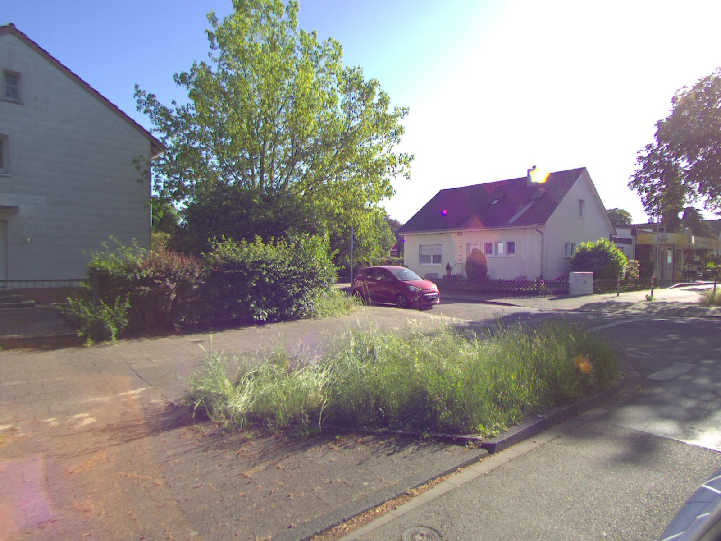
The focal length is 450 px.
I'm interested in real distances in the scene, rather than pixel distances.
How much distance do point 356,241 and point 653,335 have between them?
24.7m

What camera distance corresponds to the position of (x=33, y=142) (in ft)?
48.3

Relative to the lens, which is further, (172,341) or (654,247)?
(654,247)

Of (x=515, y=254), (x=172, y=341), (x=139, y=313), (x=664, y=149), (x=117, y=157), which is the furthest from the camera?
(x=515, y=254)

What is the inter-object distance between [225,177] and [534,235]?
55.2 ft

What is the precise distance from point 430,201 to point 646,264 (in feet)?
49.8

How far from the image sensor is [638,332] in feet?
34.5

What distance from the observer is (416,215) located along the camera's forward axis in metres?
33.1

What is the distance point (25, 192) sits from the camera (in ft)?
47.9

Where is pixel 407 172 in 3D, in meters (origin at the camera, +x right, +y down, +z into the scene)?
(1.50, -3.03, 14.40)

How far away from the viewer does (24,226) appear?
14.6 meters

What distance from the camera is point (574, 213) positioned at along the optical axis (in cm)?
2603

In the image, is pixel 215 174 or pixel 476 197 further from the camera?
pixel 476 197

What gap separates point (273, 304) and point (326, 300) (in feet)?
8.11

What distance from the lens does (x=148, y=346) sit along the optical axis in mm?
7554

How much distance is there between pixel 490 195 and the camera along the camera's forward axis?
29.7 m

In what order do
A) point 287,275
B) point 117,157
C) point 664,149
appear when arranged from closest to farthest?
point 287,275 → point 117,157 → point 664,149

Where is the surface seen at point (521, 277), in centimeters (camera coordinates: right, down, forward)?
(905, 41, 2526)

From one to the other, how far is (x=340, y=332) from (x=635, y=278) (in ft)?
71.1

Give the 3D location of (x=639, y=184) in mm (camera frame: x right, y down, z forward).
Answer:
(12991, -3840, 20855)

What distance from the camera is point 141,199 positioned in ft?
55.3

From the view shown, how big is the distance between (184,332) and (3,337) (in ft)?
10.9
